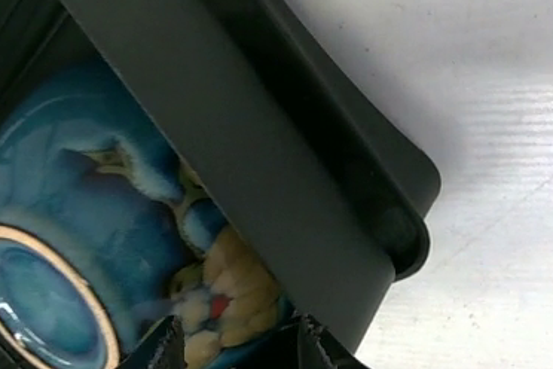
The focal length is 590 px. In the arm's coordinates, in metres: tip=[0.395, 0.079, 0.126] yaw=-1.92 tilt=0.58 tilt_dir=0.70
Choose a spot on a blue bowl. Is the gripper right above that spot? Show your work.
Blue bowl: pixel (98, 238)
Where the gripper would land: (355, 182)
Offset right in the picture ≈ -0.052 m
Offset up in the picture ≈ 0.002 m
Picture right, in the arm's axes = (cos(yaw), sin(yaw)) = (cos(-1.92), sin(-1.92)) = (-0.342, -0.940)
Picture up, in the arm's axes = (-sin(yaw), cos(yaw)) = (0.940, -0.342)
Move = offset right * picture right + offset up * picture up = -0.052 * (-0.342, -0.940) + 0.002 * (0.940, -0.342) = (0.020, 0.048) m
New position = tip + move = (0.395, 0.079) + (0.020, 0.048) = (0.415, 0.127) m
Length of the move = sqrt(0.020^2 + 0.048^2) = 0.052 m
Lined up (within 0.02 m)? 0.052 >= 0.02, so no
